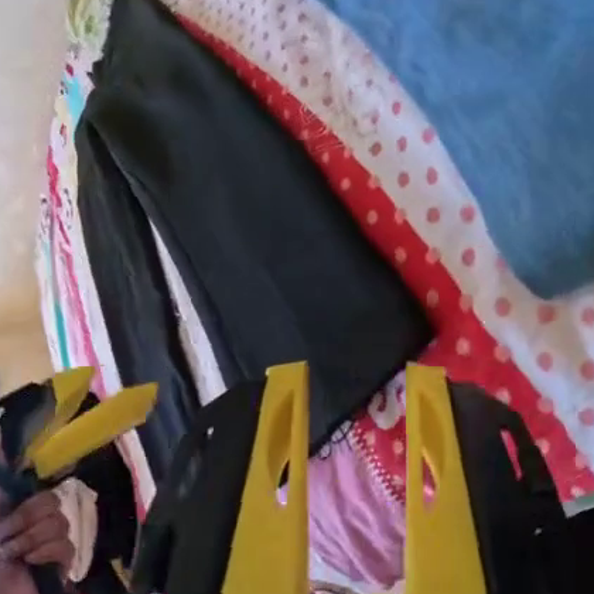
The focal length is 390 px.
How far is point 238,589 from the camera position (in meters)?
0.055

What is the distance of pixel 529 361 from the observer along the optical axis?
13.6cm

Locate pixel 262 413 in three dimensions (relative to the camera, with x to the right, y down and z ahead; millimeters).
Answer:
(-9, 29, 96)

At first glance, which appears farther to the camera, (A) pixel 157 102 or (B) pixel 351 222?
(A) pixel 157 102

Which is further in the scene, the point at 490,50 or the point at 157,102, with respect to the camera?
the point at 157,102

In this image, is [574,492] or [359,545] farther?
[359,545]

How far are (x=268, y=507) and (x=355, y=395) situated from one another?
125mm

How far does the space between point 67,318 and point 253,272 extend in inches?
34.56

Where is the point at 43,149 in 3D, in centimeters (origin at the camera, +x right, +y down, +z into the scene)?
(-87.5, -54.0, 120.7)

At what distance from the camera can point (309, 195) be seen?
0.736ft

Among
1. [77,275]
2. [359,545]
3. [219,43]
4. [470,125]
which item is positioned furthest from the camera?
[77,275]

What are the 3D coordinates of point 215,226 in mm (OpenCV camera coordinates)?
(-61, -53, 297)

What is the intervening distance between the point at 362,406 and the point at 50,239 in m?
1.286

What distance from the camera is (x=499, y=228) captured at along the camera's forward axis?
126 millimetres

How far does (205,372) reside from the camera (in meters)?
0.360

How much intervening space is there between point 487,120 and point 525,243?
4.8 centimetres

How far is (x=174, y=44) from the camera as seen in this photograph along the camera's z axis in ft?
1.216

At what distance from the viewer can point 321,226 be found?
21.5 cm

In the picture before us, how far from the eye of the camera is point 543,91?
10.7cm

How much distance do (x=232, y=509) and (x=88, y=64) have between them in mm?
1053

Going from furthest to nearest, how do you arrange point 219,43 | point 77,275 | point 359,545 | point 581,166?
point 77,275
point 219,43
point 359,545
point 581,166

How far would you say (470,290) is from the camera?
0.516 ft

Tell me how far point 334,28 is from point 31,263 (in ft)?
5.682
